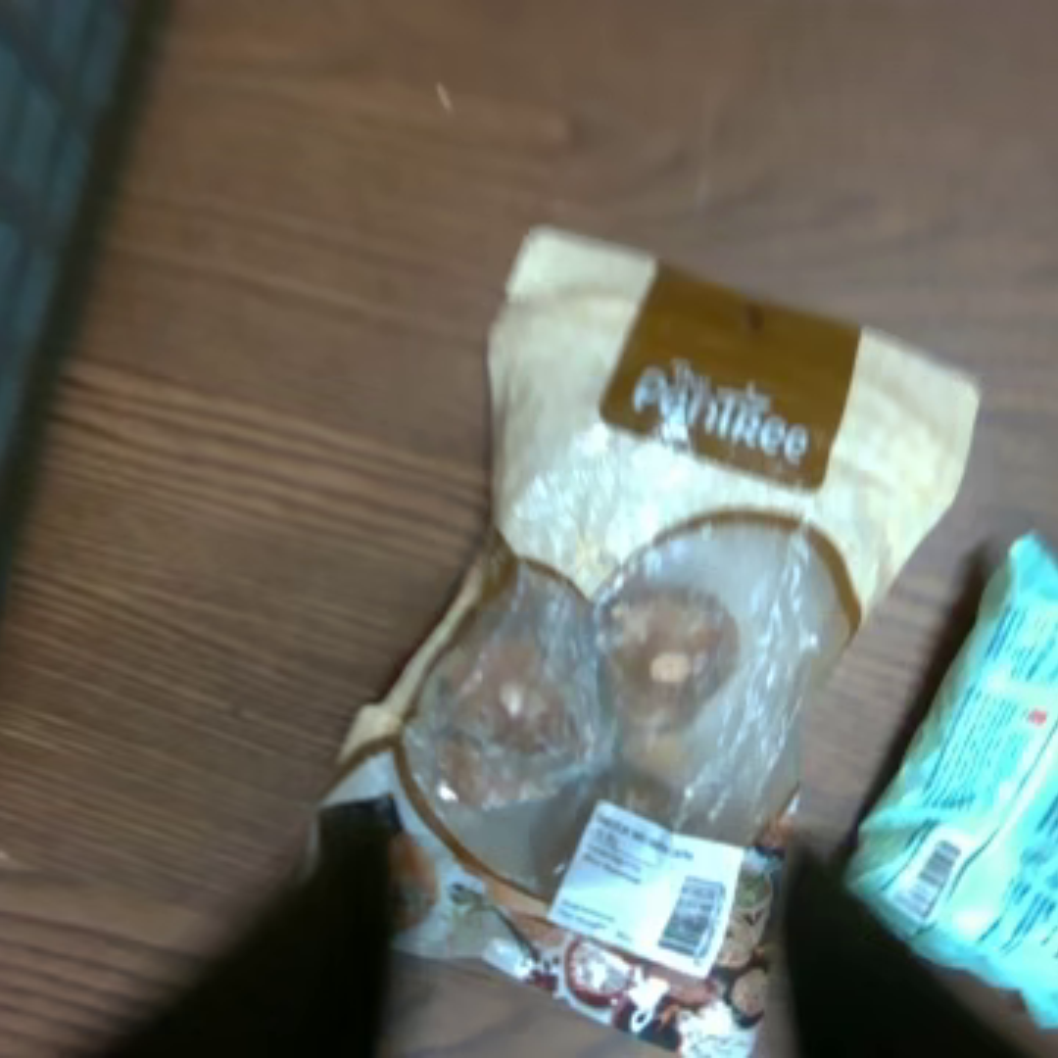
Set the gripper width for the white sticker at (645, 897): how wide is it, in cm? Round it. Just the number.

5

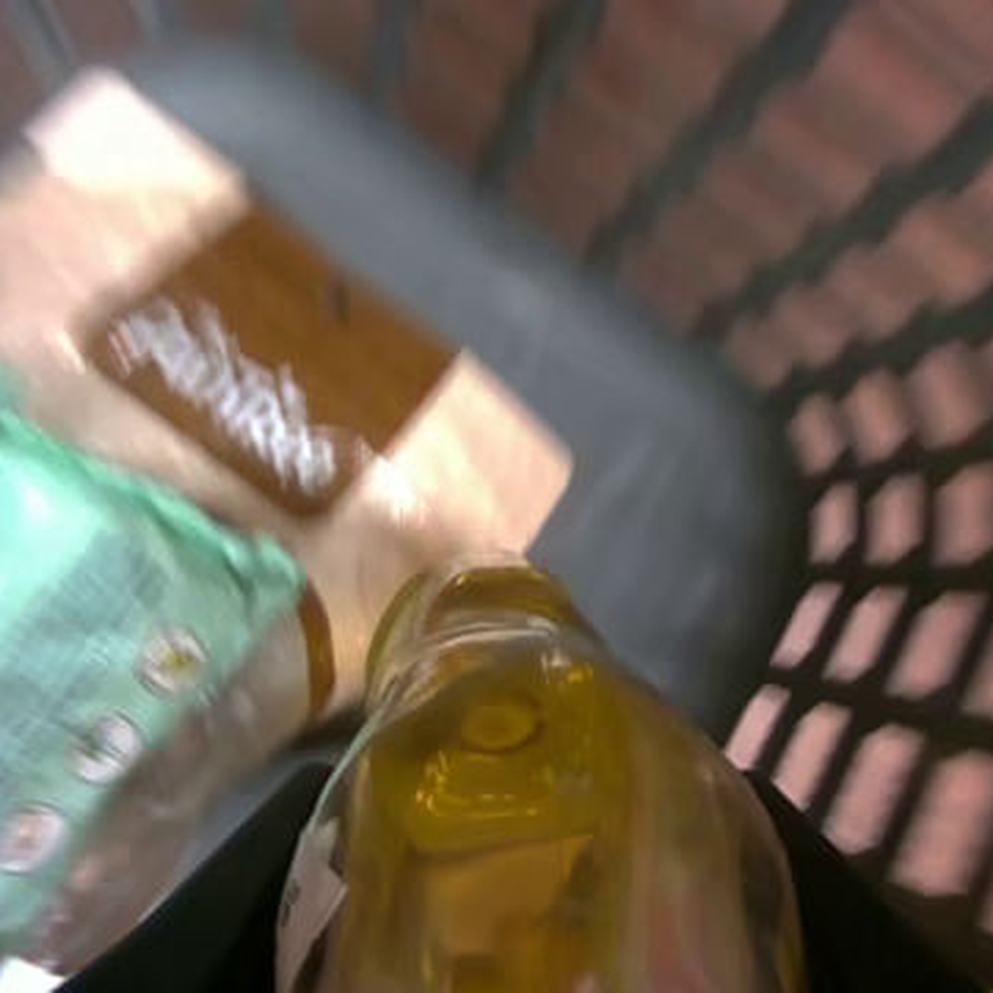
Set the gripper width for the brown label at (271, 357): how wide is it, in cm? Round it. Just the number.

6

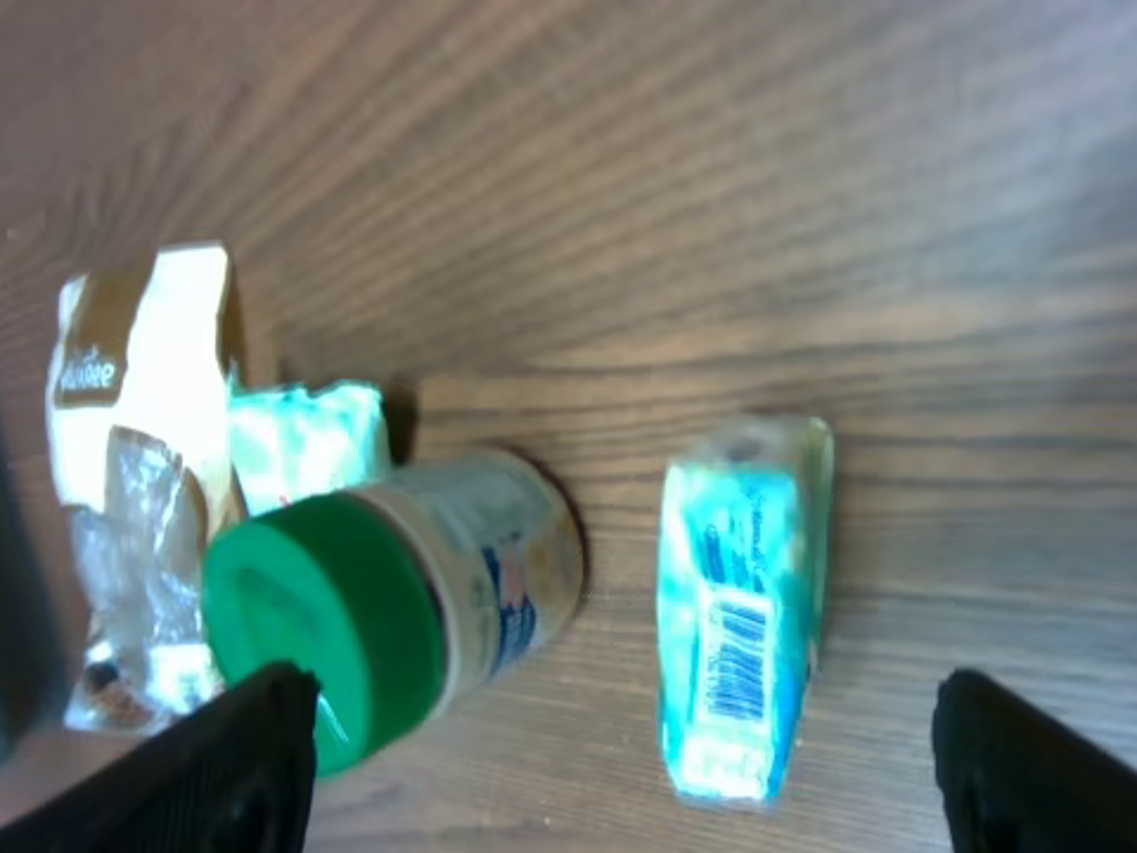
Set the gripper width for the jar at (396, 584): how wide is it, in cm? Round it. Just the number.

6

